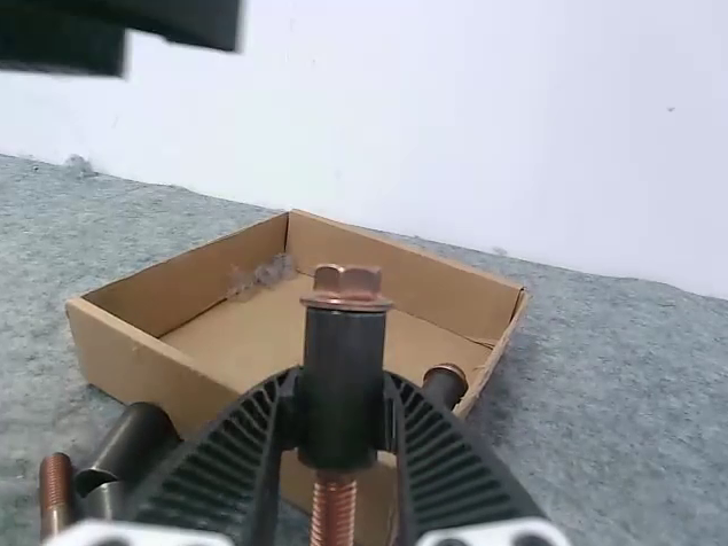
farther from camera: pixel (685, 498) than pixel (459, 296)?
A) Yes
B) No
Answer: B
How long would a straight line from pixel (250, 285) to pixel (459, 296) be?
A) 0.139 m
B) 0.216 m
C) 0.334 m
Answer: A
Which is closer: pixel (608, 521), pixel (460, 139)?
A) pixel (460, 139)
B) pixel (608, 521)
Answer: B
Please report the distance between the lens and pixel (138, 83).
A) 0.297 m
B) 0.481 m
Answer: B
Depth of pixel (397, 188) from the viewer?
A) 1.882 m
B) 0.465 m
C) 0.231 m
D) 0.935 m
Answer: B
How distant is pixel (138, 83) from pixel (685, 498)?
A) 0.817 m
B) 2.093 m
C) 0.511 m
D) 1.308 m
Answer: C
